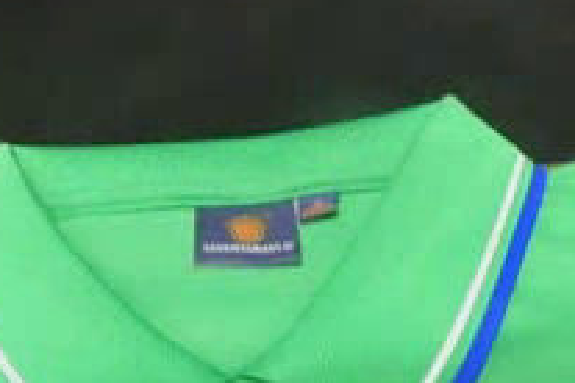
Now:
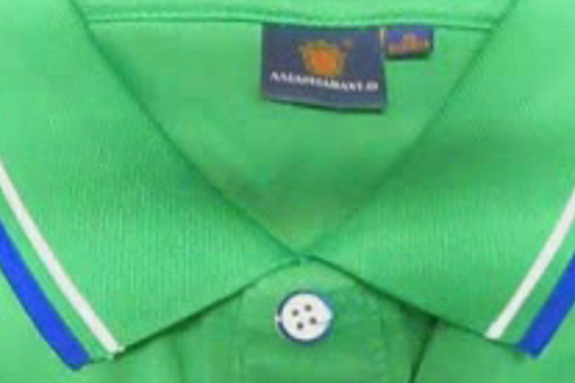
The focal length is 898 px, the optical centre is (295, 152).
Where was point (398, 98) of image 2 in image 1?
[311, 251]
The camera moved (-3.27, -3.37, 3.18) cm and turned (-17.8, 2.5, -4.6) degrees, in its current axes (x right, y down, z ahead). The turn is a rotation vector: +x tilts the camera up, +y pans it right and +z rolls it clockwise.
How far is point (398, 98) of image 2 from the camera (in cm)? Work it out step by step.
Match in image 1: (311, 251)
Lens distortion: too large to triangulate
Depth by eye ≈ 22.0 cm
